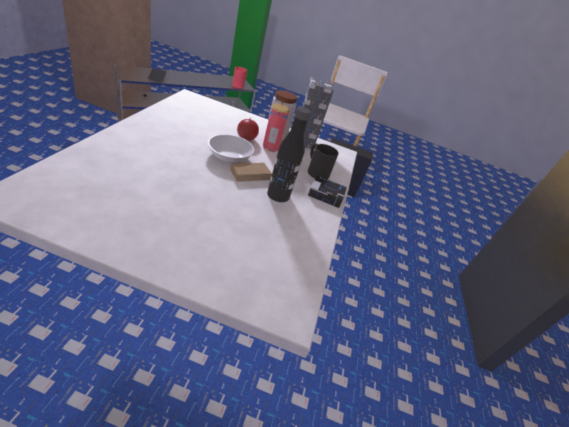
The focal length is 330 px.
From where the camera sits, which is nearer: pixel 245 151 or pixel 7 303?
pixel 245 151

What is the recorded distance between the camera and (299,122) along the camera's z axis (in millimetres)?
717

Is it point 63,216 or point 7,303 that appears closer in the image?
point 63,216

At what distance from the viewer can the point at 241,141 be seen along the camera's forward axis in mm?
967

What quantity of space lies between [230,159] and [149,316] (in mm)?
989

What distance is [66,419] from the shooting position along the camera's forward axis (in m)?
1.142

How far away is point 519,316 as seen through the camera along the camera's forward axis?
62.06 inches

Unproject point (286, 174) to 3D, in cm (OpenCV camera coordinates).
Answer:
(0.4, -9.1, 78.0)

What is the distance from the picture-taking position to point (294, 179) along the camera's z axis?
80.1 centimetres

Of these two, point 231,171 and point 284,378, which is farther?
point 284,378

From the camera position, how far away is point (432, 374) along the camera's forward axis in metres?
1.633

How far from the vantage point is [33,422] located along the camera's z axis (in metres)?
1.115

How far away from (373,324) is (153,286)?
1476 millimetres

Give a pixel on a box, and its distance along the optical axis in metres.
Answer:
[250, 171], 0.866 metres

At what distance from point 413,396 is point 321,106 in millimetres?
1356

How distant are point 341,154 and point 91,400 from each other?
1250 millimetres

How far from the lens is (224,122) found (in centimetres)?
109.7

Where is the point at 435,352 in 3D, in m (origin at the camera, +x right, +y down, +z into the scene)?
(0.789, 0.726, 1.738)

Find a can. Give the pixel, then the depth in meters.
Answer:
[275,127], 0.968 meters
